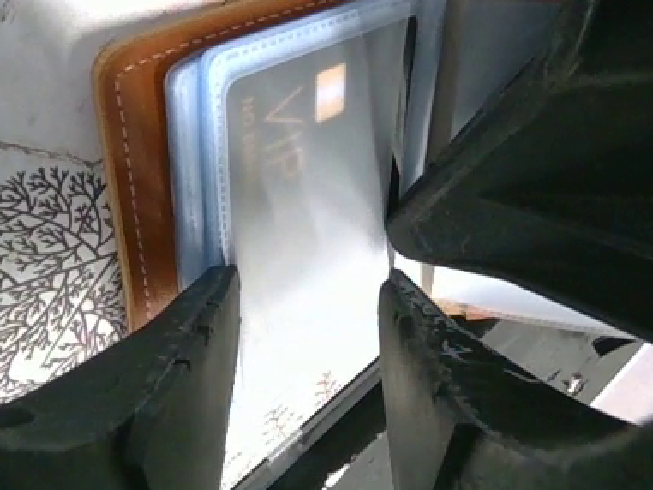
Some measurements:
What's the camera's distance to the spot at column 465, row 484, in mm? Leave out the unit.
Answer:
63
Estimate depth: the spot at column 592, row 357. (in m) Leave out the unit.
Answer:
0.331
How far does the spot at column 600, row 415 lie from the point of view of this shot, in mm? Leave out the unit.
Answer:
79
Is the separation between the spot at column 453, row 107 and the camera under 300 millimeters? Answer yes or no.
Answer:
yes
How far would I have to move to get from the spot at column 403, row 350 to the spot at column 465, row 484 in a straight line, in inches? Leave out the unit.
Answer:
1.7
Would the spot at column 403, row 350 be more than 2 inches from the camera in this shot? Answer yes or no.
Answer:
yes
